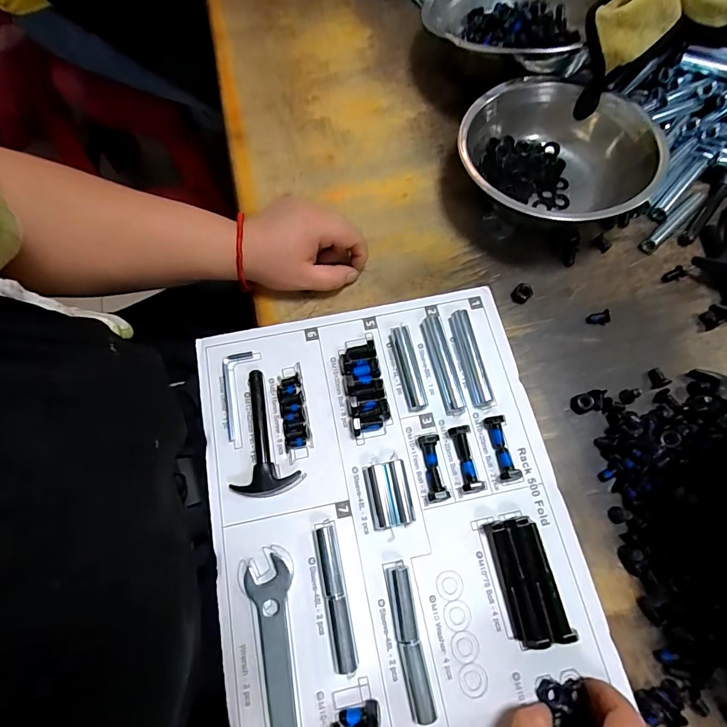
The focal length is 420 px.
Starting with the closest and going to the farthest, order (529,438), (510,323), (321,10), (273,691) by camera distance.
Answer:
(273,691)
(529,438)
(510,323)
(321,10)

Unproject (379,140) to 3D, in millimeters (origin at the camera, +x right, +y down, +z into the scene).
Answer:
(18, -251, 472)

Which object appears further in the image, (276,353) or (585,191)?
(585,191)

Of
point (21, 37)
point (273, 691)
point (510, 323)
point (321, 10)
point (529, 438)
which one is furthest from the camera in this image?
point (21, 37)

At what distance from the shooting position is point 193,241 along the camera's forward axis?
349 mm

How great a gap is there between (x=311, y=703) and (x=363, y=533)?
0.381 feet

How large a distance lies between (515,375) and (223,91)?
451mm

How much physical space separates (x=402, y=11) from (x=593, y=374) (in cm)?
54.7

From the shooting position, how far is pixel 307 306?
0.40 meters

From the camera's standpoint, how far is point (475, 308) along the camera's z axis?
398 millimetres

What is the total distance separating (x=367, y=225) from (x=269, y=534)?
30.7 cm

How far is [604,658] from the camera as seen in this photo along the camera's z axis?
11.83 inches

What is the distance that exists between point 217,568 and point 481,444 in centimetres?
23.4

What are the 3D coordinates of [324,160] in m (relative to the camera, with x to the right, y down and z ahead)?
(-0.044, -0.225, 0.465)

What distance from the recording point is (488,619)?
31.1cm

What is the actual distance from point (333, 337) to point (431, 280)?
4.45 inches

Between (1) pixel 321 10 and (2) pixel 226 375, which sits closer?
(2) pixel 226 375

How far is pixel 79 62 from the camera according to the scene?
78.4 centimetres

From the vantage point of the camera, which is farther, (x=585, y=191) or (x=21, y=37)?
(x=21, y=37)

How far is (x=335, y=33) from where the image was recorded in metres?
0.52

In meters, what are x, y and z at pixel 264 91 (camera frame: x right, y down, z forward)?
(-0.114, -0.315, 0.484)

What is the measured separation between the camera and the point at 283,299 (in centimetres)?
40.7

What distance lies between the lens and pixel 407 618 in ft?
0.98
